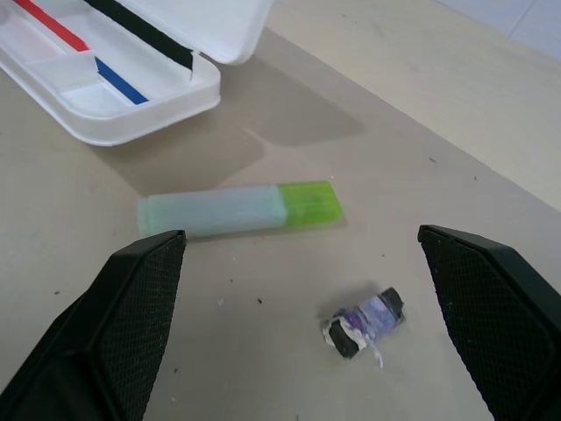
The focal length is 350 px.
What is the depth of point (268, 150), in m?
0.24
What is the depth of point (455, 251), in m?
0.08
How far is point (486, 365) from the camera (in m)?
0.07
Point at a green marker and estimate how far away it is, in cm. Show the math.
Pixel: (237, 211)
Edge pixels: (138, 220), (338, 202)
Size in pixels = √((338 − 138)² + (220 − 202)²) = 201 px
Physical size ≈ 10.8 cm
Depth = focal length × physical size ÷ size in pixels = 350 × 10.8 ÷ 201 = 18.8 cm
